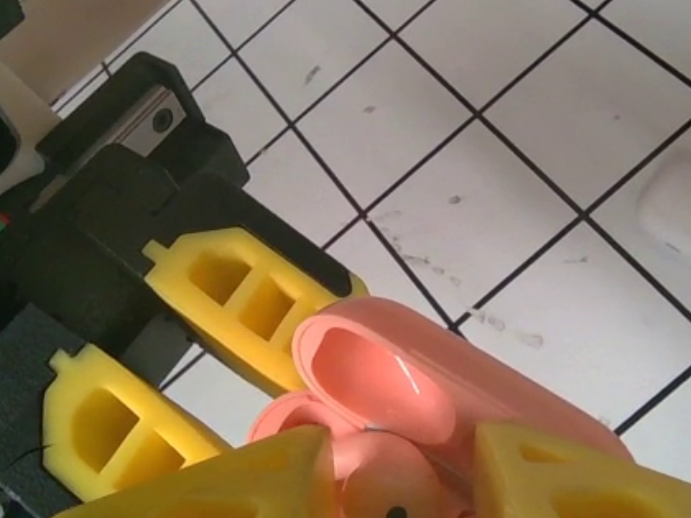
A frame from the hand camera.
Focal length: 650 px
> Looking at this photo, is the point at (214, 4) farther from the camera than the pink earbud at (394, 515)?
Yes
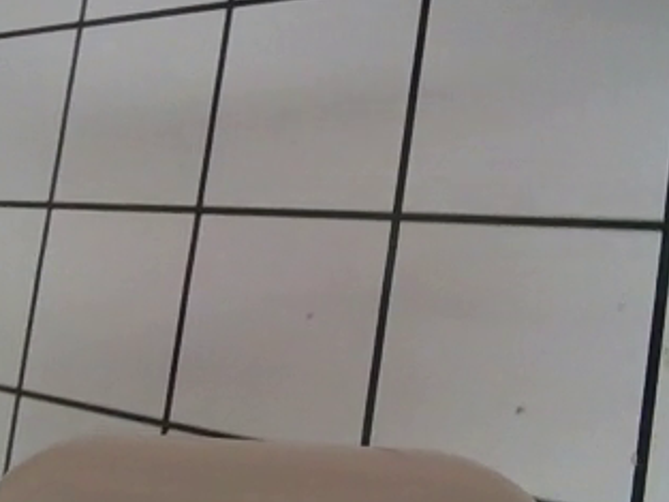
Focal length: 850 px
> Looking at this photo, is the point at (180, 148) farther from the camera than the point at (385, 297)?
Yes
